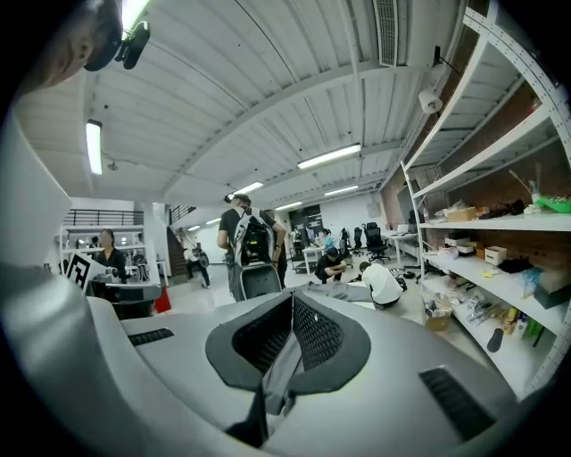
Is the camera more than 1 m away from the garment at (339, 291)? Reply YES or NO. NO
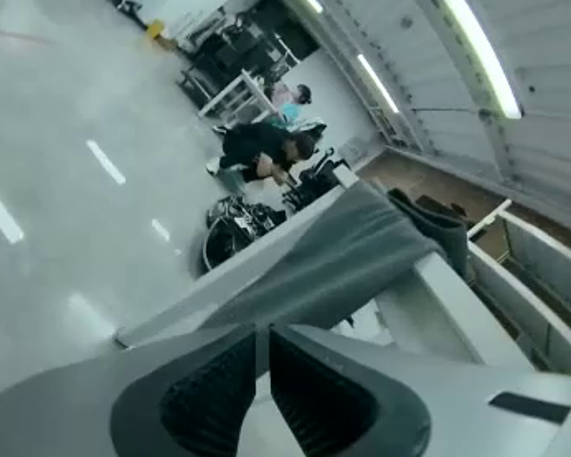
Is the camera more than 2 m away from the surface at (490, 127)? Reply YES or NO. YES
